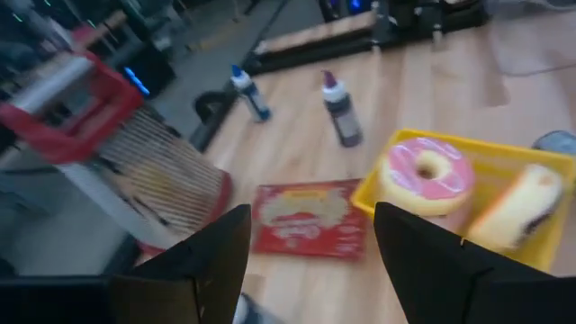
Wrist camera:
Query: Where in 3D space is the small bottle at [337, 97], relative to the camera? Use the camera axes x forward, y left, z up and give the answer in centimeters.
Result: [37.3, -6.0, 8.6]
Query: Report the vector from the camera to the pink-iced donut as three numbers in centimeters, with axes x forward, y left, z up.
Result: [27.9, -13.2, -0.7]
